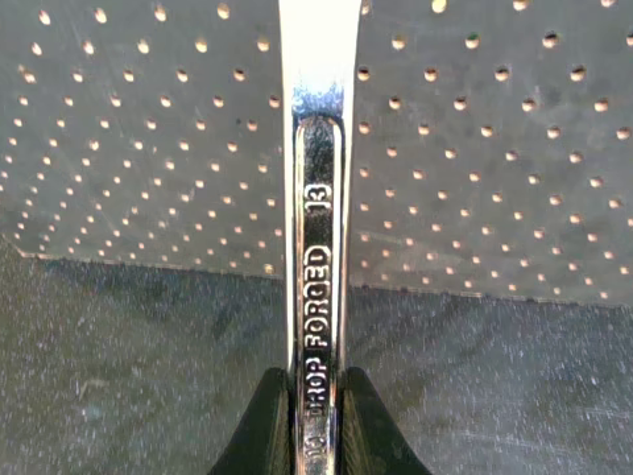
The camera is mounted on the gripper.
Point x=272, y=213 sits 24.8 cm from the camera.
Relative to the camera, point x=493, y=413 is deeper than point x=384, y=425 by 17.2 cm.
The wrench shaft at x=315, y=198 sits 7.5 cm from the camera.
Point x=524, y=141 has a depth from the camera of 18.4 cm.
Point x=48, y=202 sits 27.7 cm from the camera.
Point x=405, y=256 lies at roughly 26.1 cm from the camera.
